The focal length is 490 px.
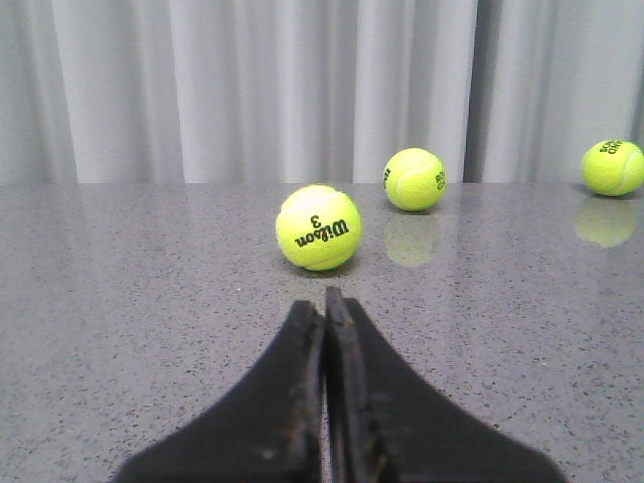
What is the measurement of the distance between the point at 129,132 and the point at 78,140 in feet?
0.201

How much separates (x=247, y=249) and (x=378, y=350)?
35.9 cm

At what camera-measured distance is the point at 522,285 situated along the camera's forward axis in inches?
14.69

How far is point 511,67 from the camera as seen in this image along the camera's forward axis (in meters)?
0.616

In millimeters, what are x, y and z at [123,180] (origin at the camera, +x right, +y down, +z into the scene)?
(-271, -52, 675)

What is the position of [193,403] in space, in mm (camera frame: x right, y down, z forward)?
(-65, 92, 250)

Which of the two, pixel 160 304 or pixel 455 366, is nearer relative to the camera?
pixel 455 366

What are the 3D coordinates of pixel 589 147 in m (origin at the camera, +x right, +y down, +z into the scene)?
(0.352, -0.095, 0.657)

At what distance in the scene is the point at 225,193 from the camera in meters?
0.628

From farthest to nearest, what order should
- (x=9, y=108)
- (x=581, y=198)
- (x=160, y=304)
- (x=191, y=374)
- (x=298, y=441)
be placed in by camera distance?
(x=9, y=108)
(x=581, y=198)
(x=160, y=304)
(x=191, y=374)
(x=298, y=441)

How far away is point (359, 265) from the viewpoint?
408mm

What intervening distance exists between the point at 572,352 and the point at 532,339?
22 mm

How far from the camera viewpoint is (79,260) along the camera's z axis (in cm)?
42.3

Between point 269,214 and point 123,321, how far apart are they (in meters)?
0.237

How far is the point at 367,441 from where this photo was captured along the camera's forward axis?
0.069m

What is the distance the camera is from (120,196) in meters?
0.613

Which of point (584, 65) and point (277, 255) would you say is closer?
point (277, 255)

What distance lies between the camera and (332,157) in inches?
26.94

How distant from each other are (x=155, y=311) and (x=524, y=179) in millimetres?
529

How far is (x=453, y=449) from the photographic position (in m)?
0.061

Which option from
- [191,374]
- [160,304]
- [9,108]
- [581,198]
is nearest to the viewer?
[191,374]

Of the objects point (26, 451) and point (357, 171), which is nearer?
point (26, 451)

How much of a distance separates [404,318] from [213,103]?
431 millimetres
